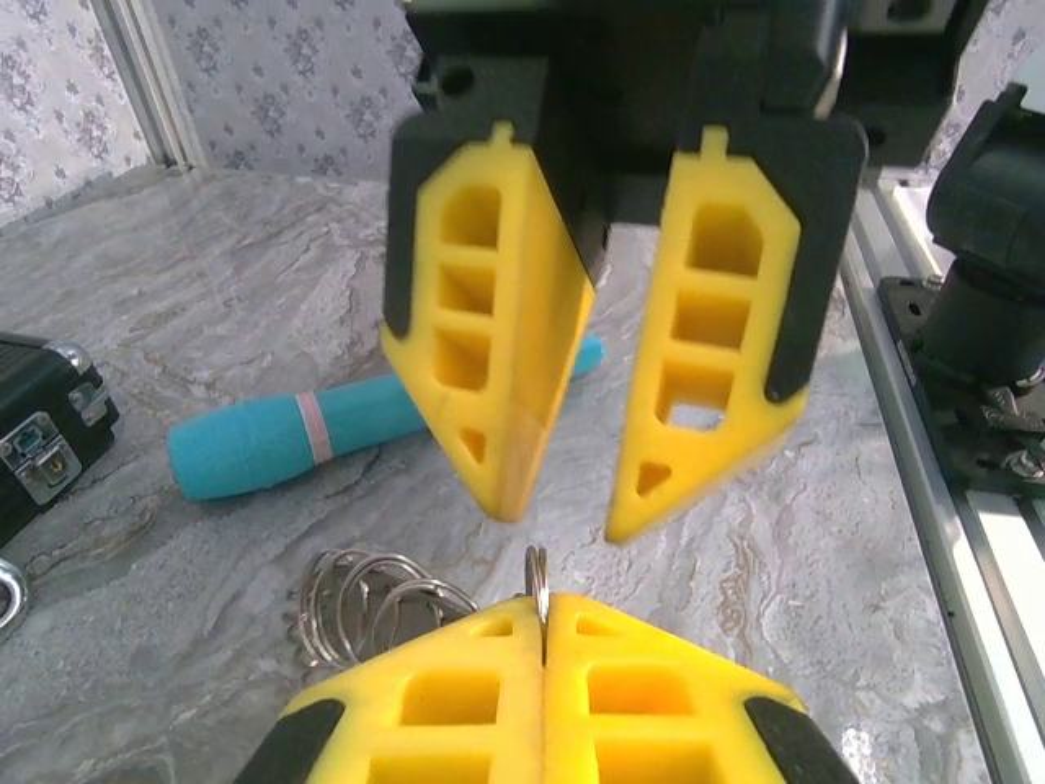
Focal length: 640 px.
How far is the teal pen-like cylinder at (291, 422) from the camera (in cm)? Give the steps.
True size ≈ 3.9 cm
Edges: (283, 396), (306, 471)
Size in the image = √((306 - 283)² + (471 - 396)²) = 78 px
Depth = focal length · true size / size in the image = 640 · 3.9 / 78 = 32.0 cm
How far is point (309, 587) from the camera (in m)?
0.281
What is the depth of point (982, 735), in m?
0.230
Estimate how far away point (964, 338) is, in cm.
35.4
